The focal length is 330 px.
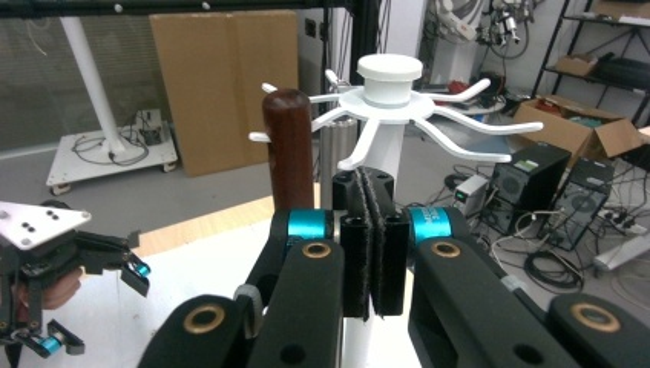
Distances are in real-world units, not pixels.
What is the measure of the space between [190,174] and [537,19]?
2.930m

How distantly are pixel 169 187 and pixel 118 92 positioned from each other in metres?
0.859

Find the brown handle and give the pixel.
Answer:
(288, 146)

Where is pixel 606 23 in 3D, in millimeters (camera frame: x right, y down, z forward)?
(1969, -1116, 2322)

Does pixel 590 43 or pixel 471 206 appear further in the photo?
pixel 590 43

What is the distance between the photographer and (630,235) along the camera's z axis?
1611mm

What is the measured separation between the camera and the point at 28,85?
6.665 feet

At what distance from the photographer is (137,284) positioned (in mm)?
380

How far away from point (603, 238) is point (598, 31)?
1.817m

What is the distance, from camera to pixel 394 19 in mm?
2164

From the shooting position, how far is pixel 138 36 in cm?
210.2

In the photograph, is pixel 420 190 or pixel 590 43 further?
pixel 590 43

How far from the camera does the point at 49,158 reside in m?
2.152

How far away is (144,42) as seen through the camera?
2.138 meters

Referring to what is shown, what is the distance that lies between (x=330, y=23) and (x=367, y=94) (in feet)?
4.798

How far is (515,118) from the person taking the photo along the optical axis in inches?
97.08

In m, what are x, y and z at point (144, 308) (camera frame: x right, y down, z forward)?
(-0.288, 0.201, 0.528)

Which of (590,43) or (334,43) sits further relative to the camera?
(590,43)
